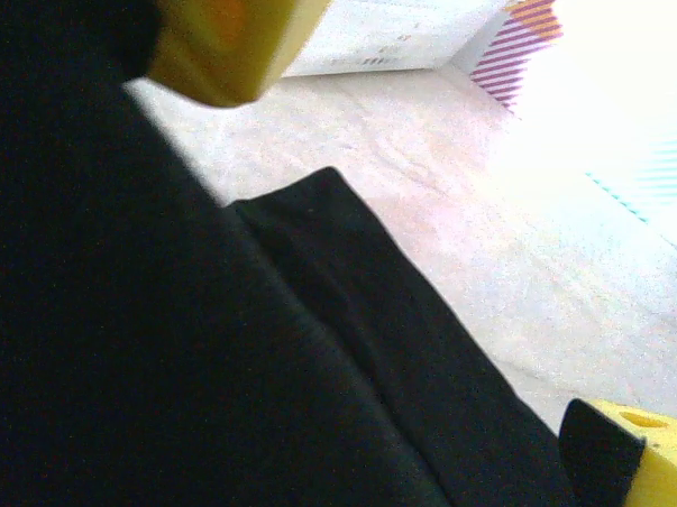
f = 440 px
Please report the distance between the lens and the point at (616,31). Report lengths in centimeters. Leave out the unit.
43.2
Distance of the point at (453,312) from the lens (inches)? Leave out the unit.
9.7
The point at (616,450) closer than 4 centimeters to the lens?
no
